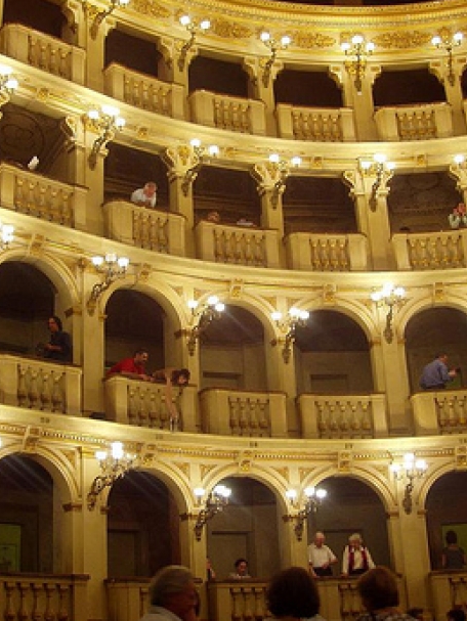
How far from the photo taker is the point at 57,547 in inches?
728

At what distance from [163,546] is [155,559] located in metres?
0.34

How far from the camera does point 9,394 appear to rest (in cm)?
1805

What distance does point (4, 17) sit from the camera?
23.7 m

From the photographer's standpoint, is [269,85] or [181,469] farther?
[269,85]

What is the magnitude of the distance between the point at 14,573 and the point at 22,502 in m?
4.76

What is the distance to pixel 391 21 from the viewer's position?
25658mm

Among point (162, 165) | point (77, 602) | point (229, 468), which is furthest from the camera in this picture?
point (162, 165)

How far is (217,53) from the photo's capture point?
81.3 ft

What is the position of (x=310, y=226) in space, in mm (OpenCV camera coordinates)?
(1986, -2158, 25867)

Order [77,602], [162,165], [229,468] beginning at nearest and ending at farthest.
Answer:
[77,602]
[229,468]
[162,165]

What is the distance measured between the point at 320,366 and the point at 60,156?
809cm

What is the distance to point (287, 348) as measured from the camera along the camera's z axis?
878 inches

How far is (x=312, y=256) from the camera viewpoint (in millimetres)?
23075

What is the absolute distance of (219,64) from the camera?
2663 cm

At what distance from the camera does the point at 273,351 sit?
73.3ft

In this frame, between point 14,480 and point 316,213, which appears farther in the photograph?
point 316,213

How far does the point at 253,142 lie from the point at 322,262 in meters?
3.33

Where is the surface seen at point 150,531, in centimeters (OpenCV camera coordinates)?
(-186, 494, 2252)

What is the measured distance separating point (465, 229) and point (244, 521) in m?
8.49

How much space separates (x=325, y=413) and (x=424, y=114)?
26.8ft

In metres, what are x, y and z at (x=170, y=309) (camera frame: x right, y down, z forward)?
(-1.35, -0.02, 21.53)
